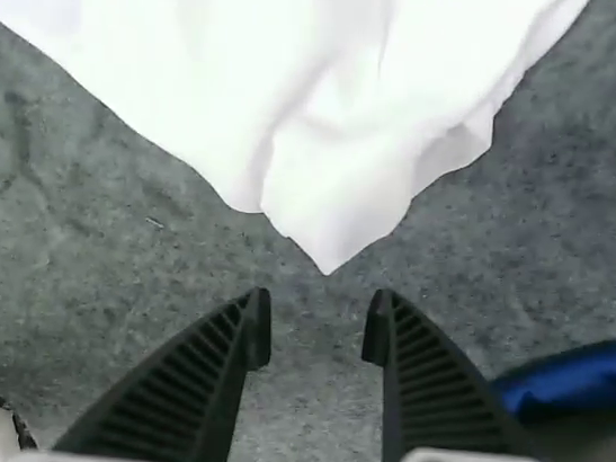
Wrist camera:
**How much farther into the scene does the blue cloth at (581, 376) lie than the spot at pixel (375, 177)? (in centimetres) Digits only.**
2.9

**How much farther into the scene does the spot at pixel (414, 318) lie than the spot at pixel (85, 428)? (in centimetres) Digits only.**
3.2

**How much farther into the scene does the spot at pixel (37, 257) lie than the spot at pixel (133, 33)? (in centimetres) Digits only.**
4.2

